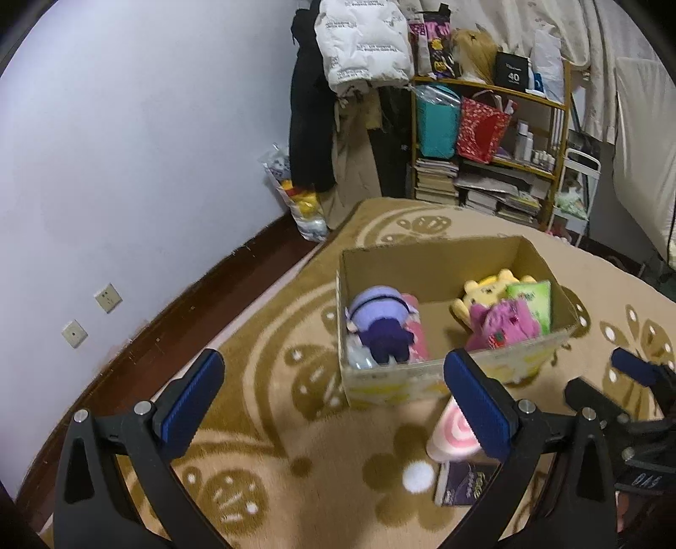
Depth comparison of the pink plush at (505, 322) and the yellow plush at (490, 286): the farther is the yellow plush.
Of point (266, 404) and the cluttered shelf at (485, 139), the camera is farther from the cluttered shelf at (485, 139).
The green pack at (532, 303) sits 0.216m from the camera.
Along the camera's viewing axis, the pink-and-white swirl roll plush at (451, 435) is 0.182m out.
